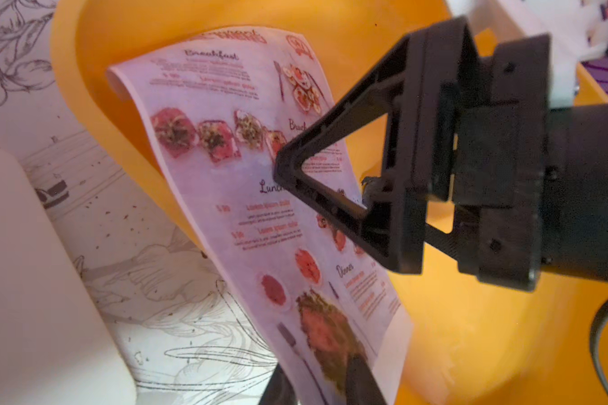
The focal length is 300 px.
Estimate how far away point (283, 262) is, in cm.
11.7
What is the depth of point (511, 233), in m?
0.077
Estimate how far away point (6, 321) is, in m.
0.140
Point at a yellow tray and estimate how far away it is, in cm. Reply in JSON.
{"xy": [514, 379], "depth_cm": 21.8}
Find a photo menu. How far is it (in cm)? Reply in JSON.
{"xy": [243, 196], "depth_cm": 12.2}
